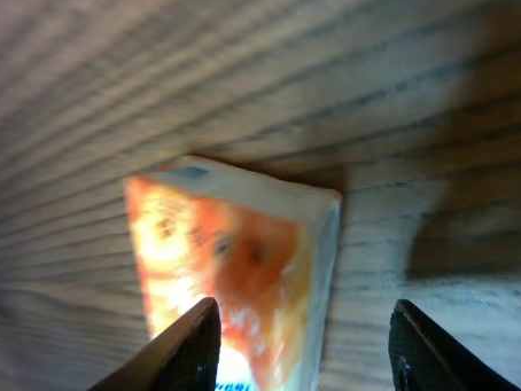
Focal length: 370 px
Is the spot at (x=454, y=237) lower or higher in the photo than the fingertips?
higher
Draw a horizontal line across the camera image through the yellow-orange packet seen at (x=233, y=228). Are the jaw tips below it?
yes
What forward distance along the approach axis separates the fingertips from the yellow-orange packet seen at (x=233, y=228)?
0.7 centimeters
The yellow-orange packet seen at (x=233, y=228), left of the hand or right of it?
left
